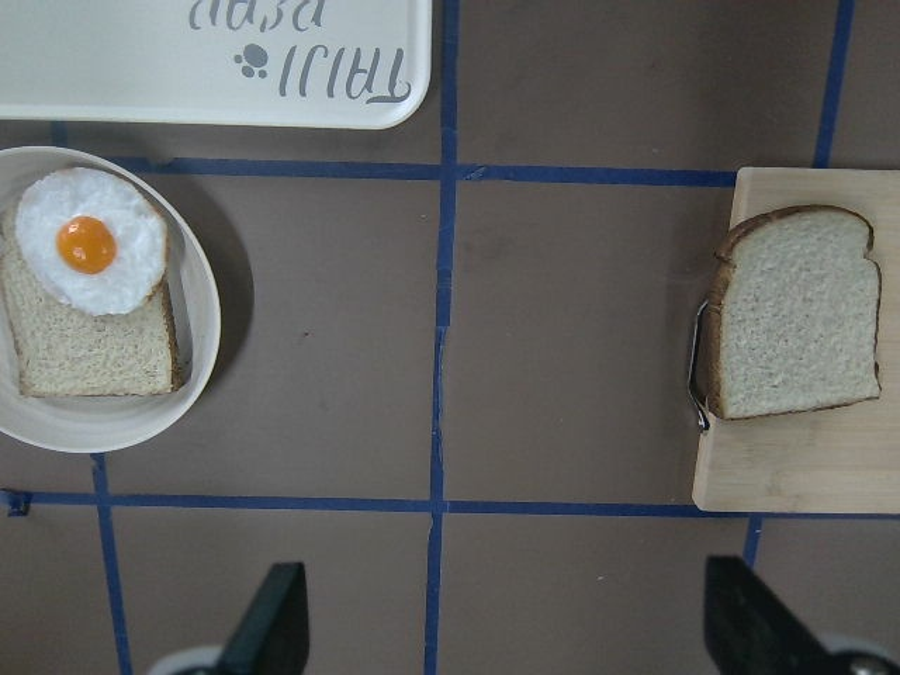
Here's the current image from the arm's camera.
Operator: Which way is the bread at pixel (795,294), left or right of the gripper jaws?
1: right 2: left
Robot: 1: right
Operator: To center the fried egg at pixel (89,232) on the gripper's axis, what sideways and vertical motion is required?
1: left 23.2 cm and down 9.4 cm 2: right 23.2 cm and down 9.4 cm 3: left 23.2 cm and up 9.4 cm 4: right 23.2 cm and up 9.4 cm
Robot: 3: left 23.2 cm and up 9.4 cm
Operator: Which way is the plate at pixel (73,422) from the fingertips, left or right, and how far?
1: right 27.2 cm 2: left 27.2 cm
Robot: 2: left 27.2 cm
Operator: How much up or down, in tool terms, separates the jaws' aim from the bread at pixel (795,294)?
1: up 5.6 cm 2: down 5.6 cm
Robot: 1: up 5.6 cm
